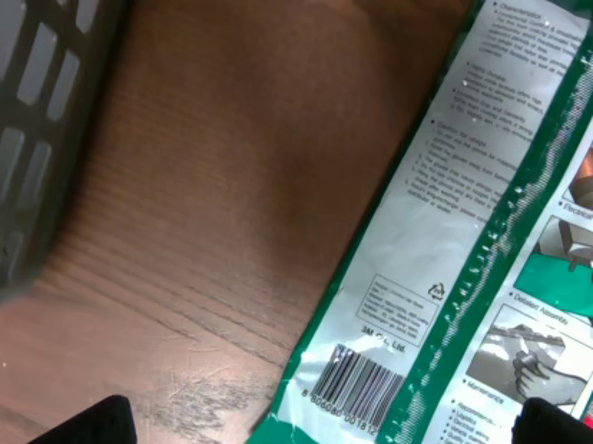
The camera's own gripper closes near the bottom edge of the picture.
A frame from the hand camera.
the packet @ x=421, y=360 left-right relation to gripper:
right
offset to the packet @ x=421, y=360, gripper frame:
right: 1.9 inches, down: 2.7 inches, forward: 4.2 inches
